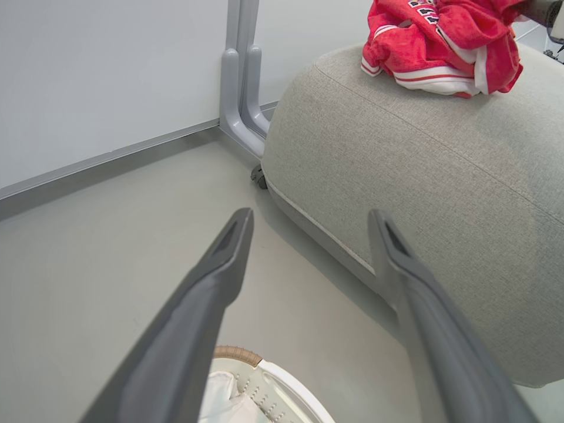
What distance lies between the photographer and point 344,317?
510 millimetres

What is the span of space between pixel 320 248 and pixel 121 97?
46.0cm

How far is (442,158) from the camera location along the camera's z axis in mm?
322

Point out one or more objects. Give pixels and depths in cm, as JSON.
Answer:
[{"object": "red clothing", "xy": [437, 46], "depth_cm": 32.4}, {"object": "grey seat", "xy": [454, 206], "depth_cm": 31.9}]

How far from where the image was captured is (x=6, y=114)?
0.40m

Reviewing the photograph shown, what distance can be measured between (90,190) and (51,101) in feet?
0.64

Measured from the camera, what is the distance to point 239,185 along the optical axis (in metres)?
0.67

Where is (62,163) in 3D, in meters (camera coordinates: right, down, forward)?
(-0.372, -0.083, 0.499)

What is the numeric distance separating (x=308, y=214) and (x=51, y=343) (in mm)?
407

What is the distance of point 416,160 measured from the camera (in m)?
0.33

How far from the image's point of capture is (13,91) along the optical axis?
38.7 cm

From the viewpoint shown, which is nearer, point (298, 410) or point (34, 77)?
point (298, 410)

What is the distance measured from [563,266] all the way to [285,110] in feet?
1.32

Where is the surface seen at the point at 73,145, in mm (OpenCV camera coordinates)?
(-350, -112, 493)

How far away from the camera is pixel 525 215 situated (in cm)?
28.8

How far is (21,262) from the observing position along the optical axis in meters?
0.46

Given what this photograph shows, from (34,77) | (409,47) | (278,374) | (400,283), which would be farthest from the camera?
(34,77)

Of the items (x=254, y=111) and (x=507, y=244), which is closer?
(x=507, y=244)
